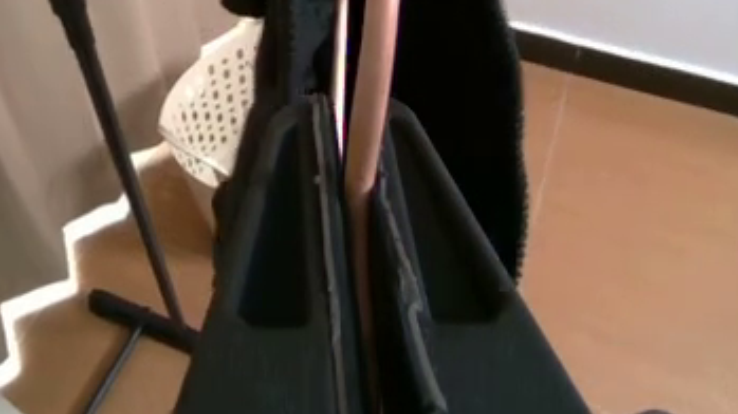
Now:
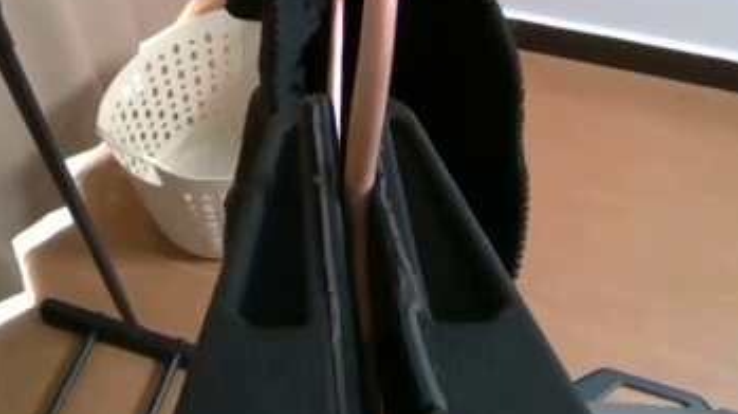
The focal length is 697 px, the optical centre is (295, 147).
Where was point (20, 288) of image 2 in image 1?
[64, 275]
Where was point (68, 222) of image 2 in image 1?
[122, 216]
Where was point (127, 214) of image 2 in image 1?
[180, 212]
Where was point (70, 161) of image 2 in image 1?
[135, 156]
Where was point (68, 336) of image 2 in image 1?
[114, 328]
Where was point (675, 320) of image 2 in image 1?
[732, 367]
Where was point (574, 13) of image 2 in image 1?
[644, 44]
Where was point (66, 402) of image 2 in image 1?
[109, 393]
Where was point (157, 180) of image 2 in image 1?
[212, 181]
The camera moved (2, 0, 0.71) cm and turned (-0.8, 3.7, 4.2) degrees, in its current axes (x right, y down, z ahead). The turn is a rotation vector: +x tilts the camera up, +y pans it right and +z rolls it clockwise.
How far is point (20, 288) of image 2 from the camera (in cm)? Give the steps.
In image 1: (64, 275)
Lens distortion: small
Without the rotation = (64, 275) rotated by (0.8, -3.7, -4.2) degrees = (24, 286)
Disparity in x = 24 - 20 = 4 px, too small to triangulate
Depth ~ 127.8 cm
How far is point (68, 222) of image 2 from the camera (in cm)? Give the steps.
In image 1: (122, 216)
Lens distortion: small
Without the rotation = (122, 216) rotated by (0.8, -3.7, -4.2) degrees = (79, 222)
Disparity in x = 79 - 68 = 11 px
Pixels from centre = 79 - 295 = -216 px
Depth = (focal length * move right - pixels from centre * move ahead) / disparity = (697 * 2 - (-216) * 0.71) / 11 = (1394 - (-153.36)) / 11 = 1547.36 / 11 = 140.7 cm
